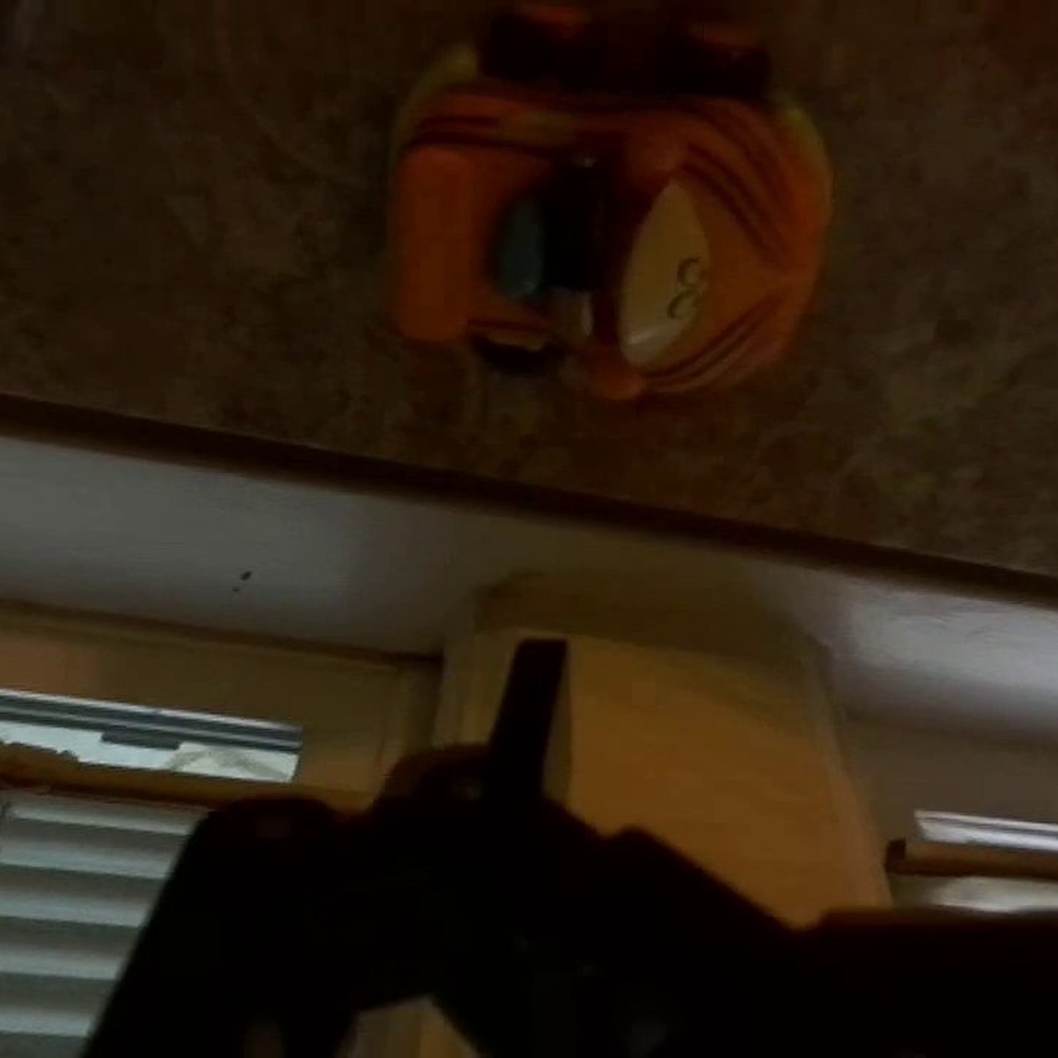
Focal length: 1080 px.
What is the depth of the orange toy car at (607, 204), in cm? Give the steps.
True span ≈ 11.0 cm
Opposite edges: (393, 180), (827, 229)
Span in pixels = √((827 - 393)² + (229 - 180)²) = 437 px
Depth = focal length · true span / span in pixels = 1080 · 11.0 / 437 = 27.2 cm
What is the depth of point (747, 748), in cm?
42.6
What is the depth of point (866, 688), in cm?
51.5
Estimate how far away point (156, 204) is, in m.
0.31
